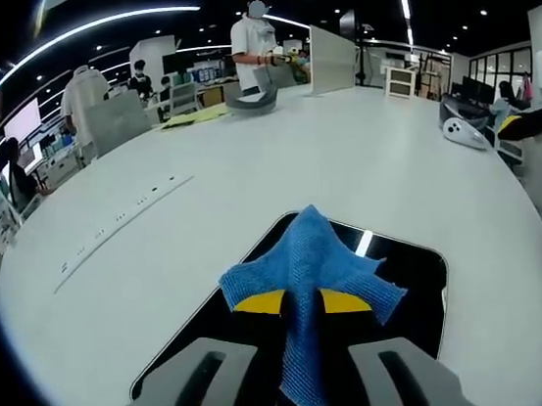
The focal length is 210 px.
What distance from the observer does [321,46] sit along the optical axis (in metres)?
0.782

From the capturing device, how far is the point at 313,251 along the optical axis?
0.428 feet

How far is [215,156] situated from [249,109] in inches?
11.29

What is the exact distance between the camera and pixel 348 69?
1.111 m

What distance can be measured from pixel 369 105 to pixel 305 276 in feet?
2.521

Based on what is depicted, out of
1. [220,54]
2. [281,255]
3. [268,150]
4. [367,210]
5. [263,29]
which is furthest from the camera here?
[220,54]

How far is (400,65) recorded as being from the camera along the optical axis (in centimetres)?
421.1

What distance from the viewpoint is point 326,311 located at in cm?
8.2

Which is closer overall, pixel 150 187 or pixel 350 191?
pixel 350 191

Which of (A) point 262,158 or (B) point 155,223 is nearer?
(B) point 155,223

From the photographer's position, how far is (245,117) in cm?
59.1

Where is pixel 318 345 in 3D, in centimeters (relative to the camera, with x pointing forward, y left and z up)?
(8.9, -2.2, -7.6)

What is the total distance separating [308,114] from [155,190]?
444 millimetres

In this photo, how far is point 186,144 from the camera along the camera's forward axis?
1.485 ft

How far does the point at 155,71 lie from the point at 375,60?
6317 millimetres

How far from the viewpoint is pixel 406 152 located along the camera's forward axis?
1.002ft

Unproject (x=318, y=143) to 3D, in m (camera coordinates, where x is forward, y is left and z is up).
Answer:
(0.357, -0.083, 0.108)

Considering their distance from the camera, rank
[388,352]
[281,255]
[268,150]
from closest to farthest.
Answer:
[388,352] → [281,255] → [268,150]

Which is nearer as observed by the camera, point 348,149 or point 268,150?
point 348,149

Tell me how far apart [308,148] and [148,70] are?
6.013m

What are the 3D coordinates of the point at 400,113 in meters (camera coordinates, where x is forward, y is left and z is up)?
(0.552, -0.427, 0.304)

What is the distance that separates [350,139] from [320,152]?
0.294 ft

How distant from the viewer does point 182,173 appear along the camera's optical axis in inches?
12.69
